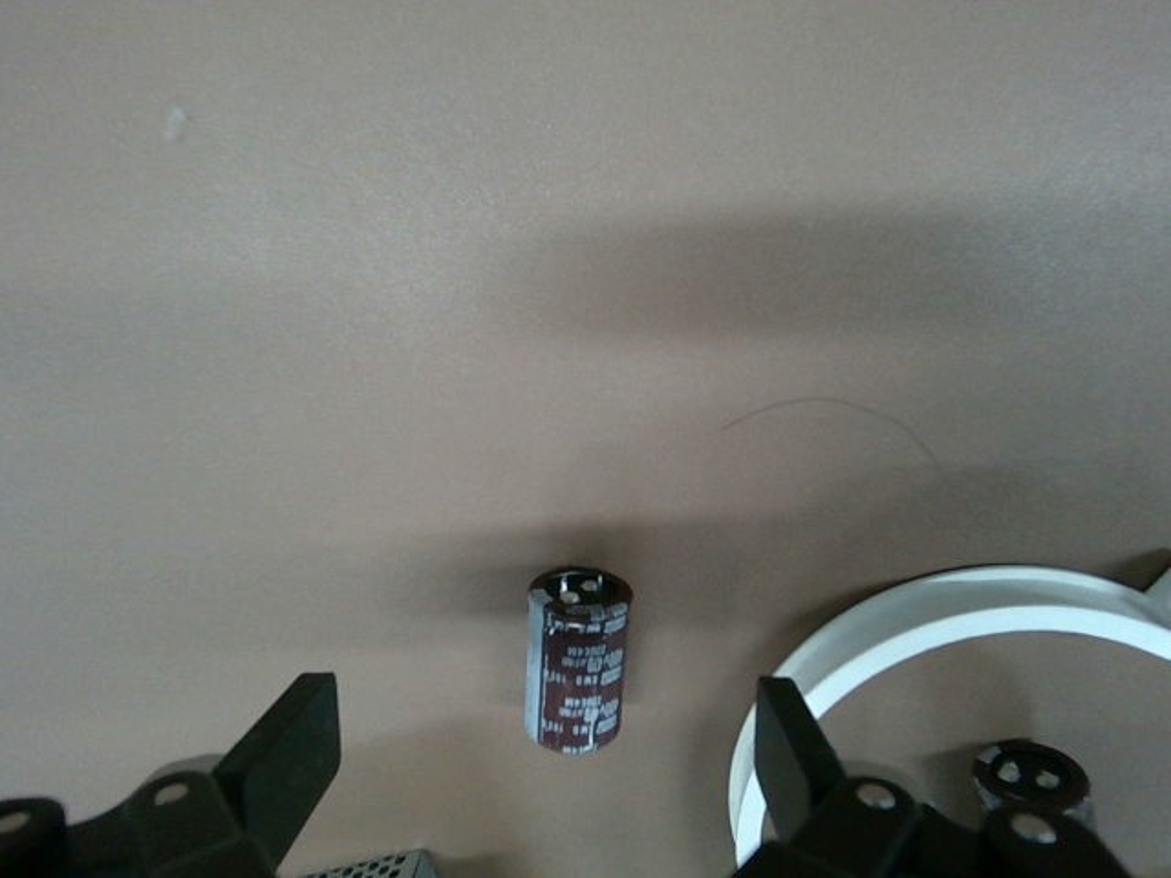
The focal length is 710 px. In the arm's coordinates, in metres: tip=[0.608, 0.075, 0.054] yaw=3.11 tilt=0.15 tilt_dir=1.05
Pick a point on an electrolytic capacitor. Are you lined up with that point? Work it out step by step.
Electrolytic capacitor: at (577, 663)
Going straight down, the gripper lands at: (562, 646)
Gap right in the picture: about 0.004 m
Gap up in the picture: about -0.006 m
Picture right, in the arm's axes = (cos(yaw), sin(yaw)) = (cos(3.11), sin(3.11)) = (-1.000, 0.032)
Picture up, in the arm's axes = (-sin(yaw), cos(yaw)) = (-0.032, -1.000)
Move = gap right * picture right + gap up * picture up = 0.004 * (-1.000, 0.032) + (-0.006) * (-0.032, -1.000) = (-0.004, 0.006) m
New position = tip + move = (0.608, 0.075) + (-0.004, 0.006) = (0.604, 0.081) m
Distance to move = sqrt((-0.004)^2 + 0.006^2) = 0.007 m
Lined up (within 0.02 m)? 0.007 < 0.02, so yes
